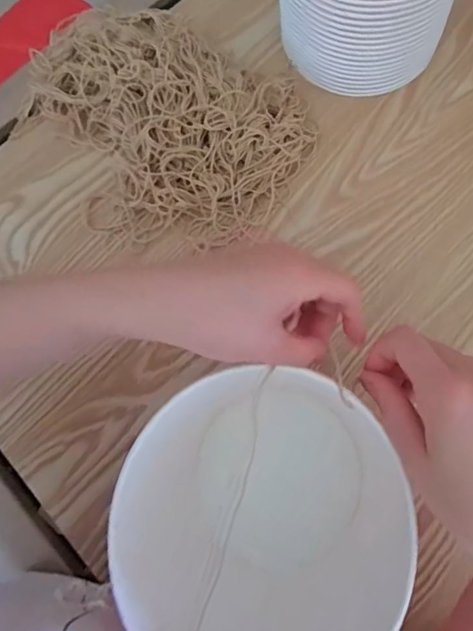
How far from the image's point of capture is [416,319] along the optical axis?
1.357 feet

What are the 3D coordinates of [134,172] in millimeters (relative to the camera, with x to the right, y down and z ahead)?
(-93, -135, 443)

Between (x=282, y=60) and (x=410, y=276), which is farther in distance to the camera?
(x=282, y=60)

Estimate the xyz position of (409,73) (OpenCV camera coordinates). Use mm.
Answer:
(172, -241, 427)

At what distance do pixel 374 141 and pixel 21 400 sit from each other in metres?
0.396

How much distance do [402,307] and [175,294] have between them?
0.222 metres

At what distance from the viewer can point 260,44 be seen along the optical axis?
0.471 meters

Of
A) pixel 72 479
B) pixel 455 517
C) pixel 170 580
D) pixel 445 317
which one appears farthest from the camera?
pixel 72 479

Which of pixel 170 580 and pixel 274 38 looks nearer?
pixel 170 580

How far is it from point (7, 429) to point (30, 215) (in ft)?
0.625

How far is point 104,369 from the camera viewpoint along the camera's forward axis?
1.506ft

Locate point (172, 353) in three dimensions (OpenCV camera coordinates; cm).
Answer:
(-5.3, 2.7, 45.3)

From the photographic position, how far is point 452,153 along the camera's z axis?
1.390ft

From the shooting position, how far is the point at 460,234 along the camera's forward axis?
1.364 ft

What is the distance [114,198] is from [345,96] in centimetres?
25.0

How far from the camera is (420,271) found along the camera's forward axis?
41.8 centimetres

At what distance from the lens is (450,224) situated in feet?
1.372

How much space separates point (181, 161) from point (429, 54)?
0.268m

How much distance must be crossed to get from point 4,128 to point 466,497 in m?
0.519

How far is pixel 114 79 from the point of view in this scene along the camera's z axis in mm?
425

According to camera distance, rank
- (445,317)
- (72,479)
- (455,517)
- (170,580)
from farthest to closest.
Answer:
1. (72,479)
2. (445,317)
3. (170,580)
4. (455,517)

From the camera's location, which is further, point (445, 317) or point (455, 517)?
point (445, 317)

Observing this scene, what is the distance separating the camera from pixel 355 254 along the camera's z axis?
43.0cm
